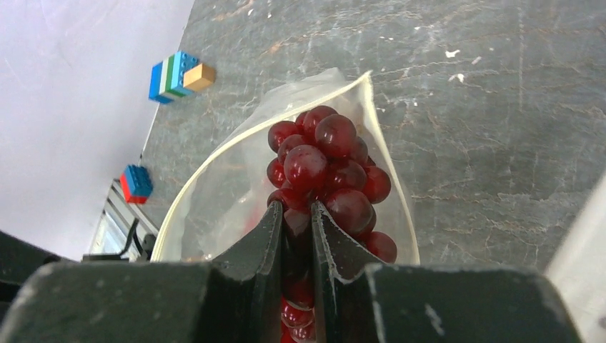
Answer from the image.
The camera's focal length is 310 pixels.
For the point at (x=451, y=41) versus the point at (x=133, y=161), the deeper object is the point at (x=133, y=161).
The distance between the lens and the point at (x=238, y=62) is 45.8 centimeters.
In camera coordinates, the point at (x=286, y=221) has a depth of 12.5 centimeters.
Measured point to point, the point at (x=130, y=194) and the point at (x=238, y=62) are 30.2 centimeters apart.
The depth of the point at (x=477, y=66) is 25.7 centimeters.
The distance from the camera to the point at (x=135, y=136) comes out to 66.0 centimeters.
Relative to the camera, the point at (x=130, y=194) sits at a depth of 54.3 centimeters.
